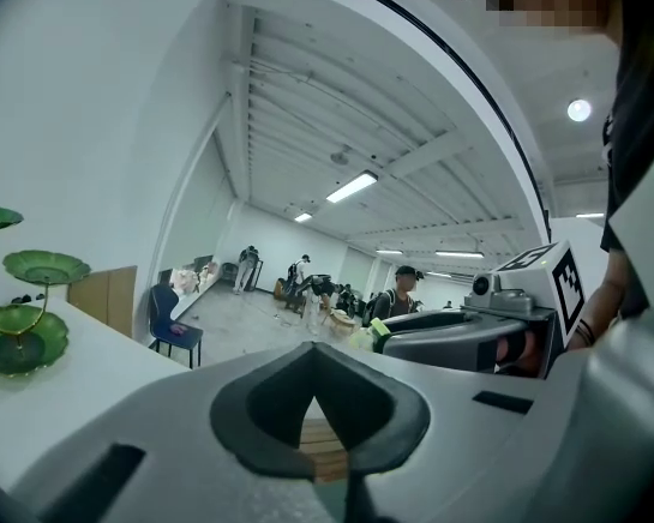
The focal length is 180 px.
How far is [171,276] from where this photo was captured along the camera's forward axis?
80.41 inches

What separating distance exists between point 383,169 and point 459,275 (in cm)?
402.4

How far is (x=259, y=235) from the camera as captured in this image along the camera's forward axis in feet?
14.360

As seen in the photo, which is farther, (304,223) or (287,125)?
(304,223)

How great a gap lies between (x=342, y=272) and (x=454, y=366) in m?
4.320

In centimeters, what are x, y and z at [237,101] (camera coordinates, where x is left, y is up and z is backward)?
(87.9, 162.7, -131.7)

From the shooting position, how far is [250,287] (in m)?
4.165

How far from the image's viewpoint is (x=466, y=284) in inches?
177.78

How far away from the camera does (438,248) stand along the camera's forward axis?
4.176 metres

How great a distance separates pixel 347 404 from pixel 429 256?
5038mm

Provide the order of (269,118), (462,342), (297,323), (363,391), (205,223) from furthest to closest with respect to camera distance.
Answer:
(297,323) > (205,223) > (269,118) > (462,342) > (363,391)

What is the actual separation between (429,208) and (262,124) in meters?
2.908

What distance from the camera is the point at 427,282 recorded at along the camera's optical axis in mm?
4691

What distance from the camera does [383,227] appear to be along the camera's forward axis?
449.7 cm

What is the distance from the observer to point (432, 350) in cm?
9.9

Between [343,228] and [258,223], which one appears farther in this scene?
[343,228]

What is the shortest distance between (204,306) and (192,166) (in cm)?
259.0

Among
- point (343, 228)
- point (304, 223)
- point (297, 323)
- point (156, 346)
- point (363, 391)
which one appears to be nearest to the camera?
point (363, 391)

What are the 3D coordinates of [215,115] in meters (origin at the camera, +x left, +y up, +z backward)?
(1.019, 1.369, -1.215)

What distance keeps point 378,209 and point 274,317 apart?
304.3 centimetres

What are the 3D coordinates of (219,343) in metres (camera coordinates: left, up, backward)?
(1.406, -1.112, -2.056)

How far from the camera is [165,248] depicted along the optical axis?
1555 mm

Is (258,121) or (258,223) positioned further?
(258,223)
